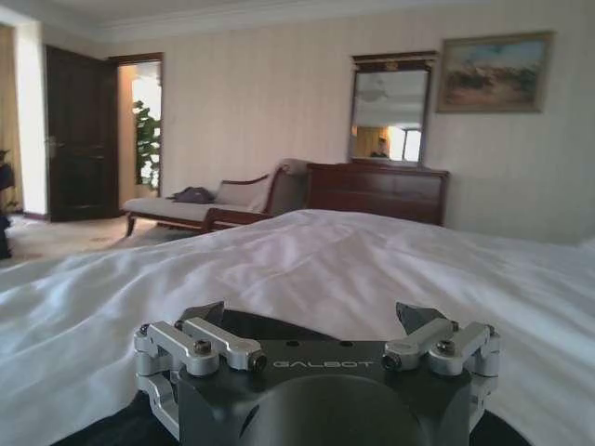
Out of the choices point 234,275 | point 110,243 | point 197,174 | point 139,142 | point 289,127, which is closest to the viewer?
point 234,275

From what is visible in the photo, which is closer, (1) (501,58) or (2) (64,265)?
(2) (64,265)

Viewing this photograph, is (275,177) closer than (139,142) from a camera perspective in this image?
Yes

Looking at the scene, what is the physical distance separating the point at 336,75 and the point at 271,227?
9.024 ft

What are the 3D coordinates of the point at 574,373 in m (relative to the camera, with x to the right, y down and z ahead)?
(0.289, 0.153, 0.372)

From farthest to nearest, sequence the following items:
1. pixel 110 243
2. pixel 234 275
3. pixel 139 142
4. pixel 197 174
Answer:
pixel 139 142 → pixel 197 174 → pixel 110 243 → pixel 234 275

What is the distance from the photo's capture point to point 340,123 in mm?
3514

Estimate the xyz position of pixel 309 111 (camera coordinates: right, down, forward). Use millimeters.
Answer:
(154, -1143, 3630)

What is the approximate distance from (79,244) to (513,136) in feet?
12.70

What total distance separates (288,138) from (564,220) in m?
2.53

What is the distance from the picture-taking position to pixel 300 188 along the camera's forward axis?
3307 mm

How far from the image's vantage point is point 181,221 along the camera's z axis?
346.7cm

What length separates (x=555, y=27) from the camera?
9.125ft

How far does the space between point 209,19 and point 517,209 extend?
11.932 ft

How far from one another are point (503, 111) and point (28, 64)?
482.1 cm

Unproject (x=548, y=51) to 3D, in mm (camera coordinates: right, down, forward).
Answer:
(1989, -1364, 2809)

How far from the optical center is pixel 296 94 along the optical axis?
3666 mm

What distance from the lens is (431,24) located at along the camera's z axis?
3112mm

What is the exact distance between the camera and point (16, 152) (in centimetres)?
414.8

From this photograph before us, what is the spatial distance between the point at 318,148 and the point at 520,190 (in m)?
1.81

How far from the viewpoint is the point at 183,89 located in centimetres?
419.7

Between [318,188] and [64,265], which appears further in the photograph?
[318,188]

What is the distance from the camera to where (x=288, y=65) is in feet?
12.02
